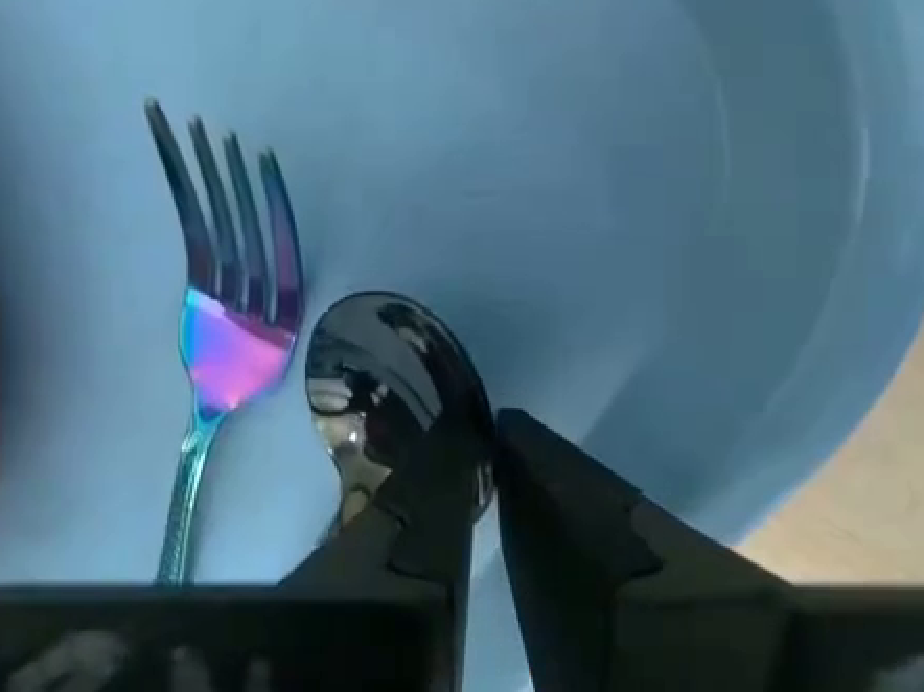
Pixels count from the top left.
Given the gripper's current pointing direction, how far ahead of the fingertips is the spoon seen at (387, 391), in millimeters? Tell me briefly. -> Approximately 10 mm.
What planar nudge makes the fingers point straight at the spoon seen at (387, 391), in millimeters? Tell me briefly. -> Just 17 mm to the left and 3 mm up.
